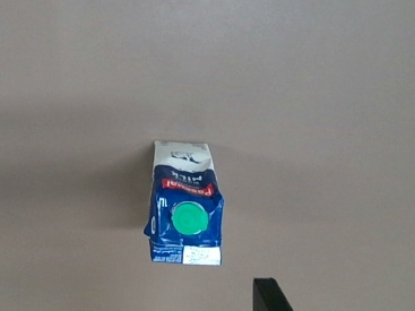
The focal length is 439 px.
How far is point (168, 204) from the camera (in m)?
0.439
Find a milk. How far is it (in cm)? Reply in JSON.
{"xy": [185, 217], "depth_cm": 42.7}
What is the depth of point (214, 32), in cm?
59.6
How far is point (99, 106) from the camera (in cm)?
61.4
